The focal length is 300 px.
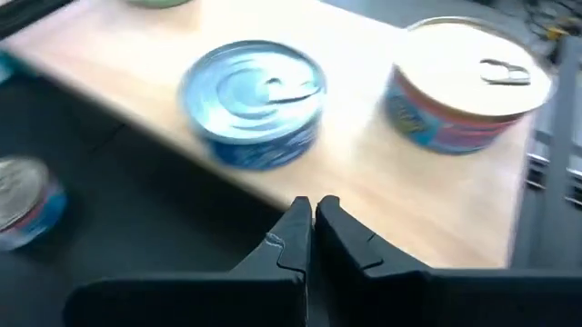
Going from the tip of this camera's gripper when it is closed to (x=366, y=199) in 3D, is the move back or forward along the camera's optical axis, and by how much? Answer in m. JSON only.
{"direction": "forward", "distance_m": 0.071}

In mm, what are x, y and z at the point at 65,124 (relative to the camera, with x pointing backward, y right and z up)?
(-392, -300, 51)

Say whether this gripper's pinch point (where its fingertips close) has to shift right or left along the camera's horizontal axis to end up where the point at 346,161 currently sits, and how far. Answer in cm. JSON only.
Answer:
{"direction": "right", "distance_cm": 2.3}

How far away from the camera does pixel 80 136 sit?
382 millimetres

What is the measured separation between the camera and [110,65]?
0.786 feet

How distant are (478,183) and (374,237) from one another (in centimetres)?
14.7

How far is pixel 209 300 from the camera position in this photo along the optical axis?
37 mm

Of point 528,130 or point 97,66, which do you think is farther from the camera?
point 97,66

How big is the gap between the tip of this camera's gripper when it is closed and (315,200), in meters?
0.070

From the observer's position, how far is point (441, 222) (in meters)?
0.173

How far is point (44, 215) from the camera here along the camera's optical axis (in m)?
0.300

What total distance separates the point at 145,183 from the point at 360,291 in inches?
13.35

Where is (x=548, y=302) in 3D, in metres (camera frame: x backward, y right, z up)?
(-0.038, 0.033, -0.018)

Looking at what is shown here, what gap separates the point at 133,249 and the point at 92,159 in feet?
0.443

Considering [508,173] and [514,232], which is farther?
[508,173]

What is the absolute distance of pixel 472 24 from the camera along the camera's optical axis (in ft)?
0.671

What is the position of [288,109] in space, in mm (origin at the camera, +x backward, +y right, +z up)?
(-175, -3, 31)

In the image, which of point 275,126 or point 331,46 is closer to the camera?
point 275,126

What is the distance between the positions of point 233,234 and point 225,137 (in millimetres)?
179

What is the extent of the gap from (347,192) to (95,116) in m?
0.377

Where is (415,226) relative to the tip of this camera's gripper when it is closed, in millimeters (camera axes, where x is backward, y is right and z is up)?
(-62, 59, -17)

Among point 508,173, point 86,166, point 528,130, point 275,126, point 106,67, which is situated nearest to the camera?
point 275,126

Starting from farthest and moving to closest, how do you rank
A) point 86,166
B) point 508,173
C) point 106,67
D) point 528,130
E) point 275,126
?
point 86,166 → point 106,67 → point 528,130 → point 508,173 → point 275,126

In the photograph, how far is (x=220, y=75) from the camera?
7.45 inches

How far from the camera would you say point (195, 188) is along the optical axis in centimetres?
34.5

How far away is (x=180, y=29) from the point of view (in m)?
0.267

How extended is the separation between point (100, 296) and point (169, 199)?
0.323 m
